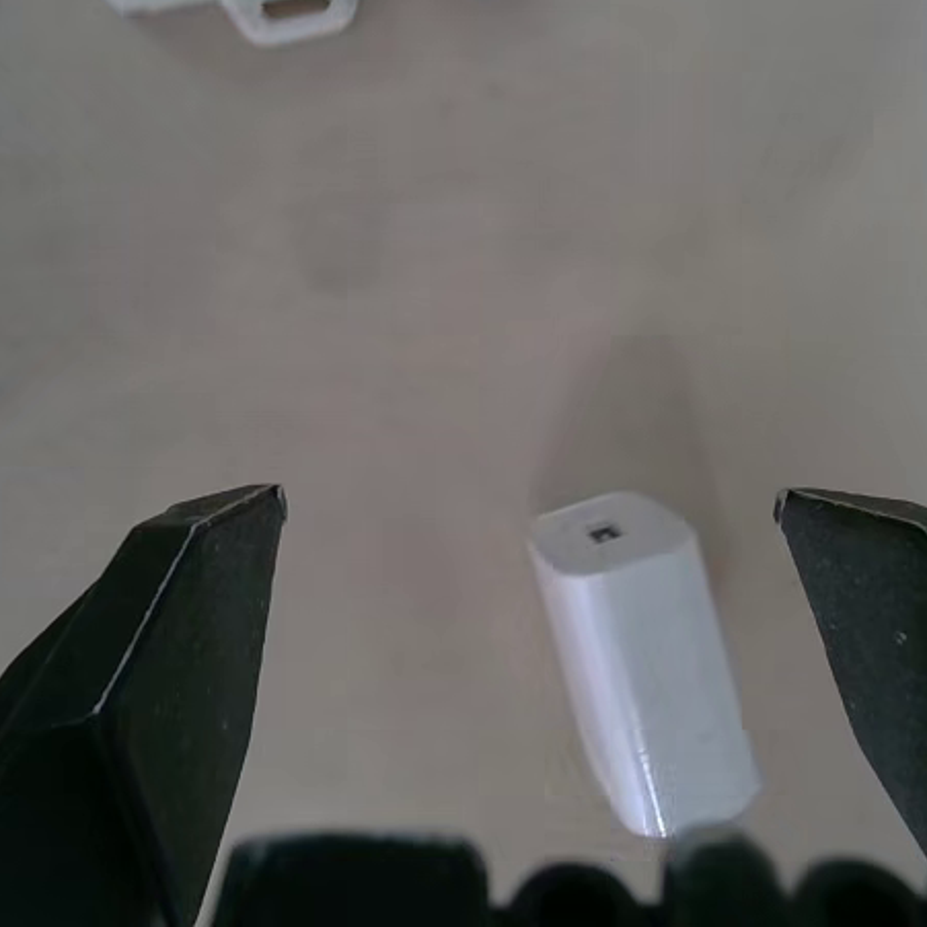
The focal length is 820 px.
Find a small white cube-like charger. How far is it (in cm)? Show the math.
Pixel: (627, 597)
Edges: (600, 496), (690, 825)
Apparent size = sqrt((690 - 600)^2 + (825 - 496)^2) = 341 px
Physical size: about 5.7 cm
Depth = focal length * physical size / apparent size = 820 * 5.7 / 341 = 13.7 cm
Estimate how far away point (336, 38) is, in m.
0.14
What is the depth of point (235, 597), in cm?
8.5
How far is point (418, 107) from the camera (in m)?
0.14
